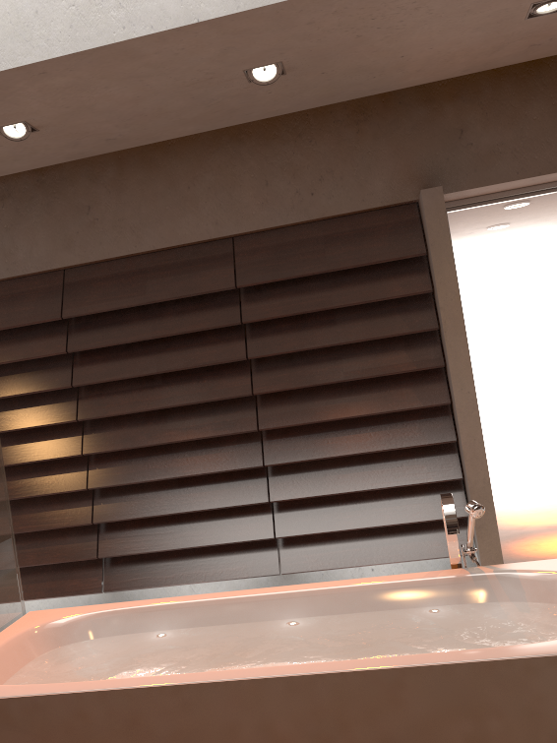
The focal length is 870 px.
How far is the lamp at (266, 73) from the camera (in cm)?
369.8
